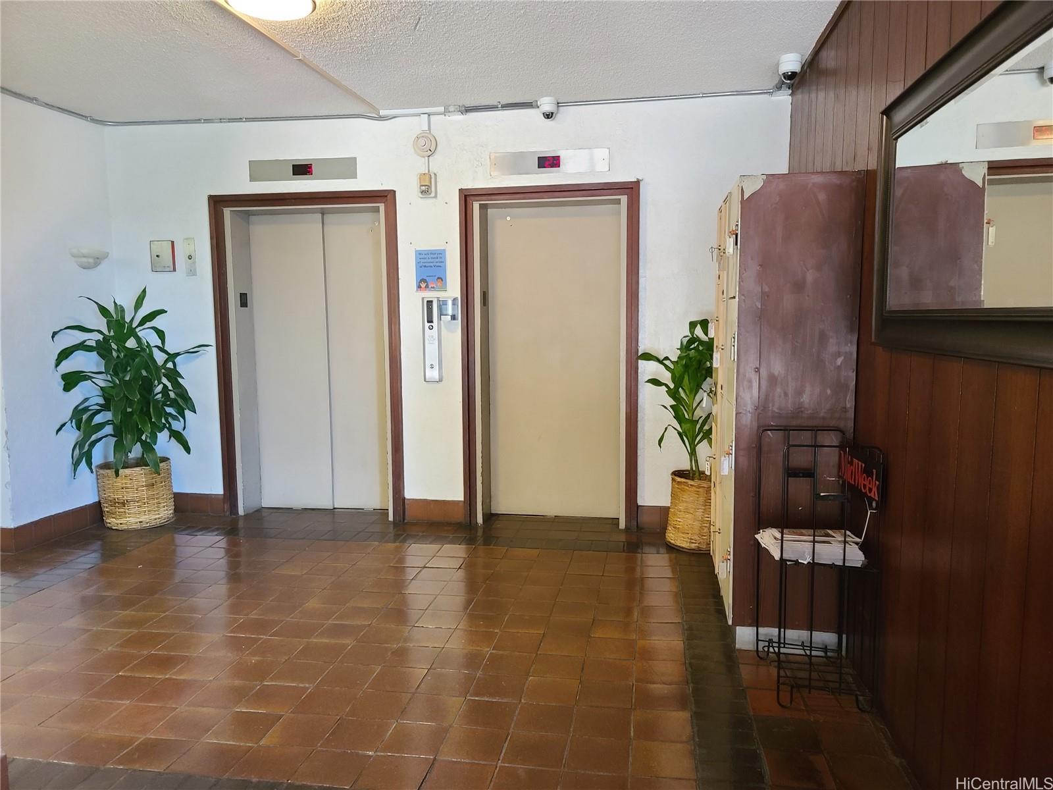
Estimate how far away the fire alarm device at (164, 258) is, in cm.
537.6
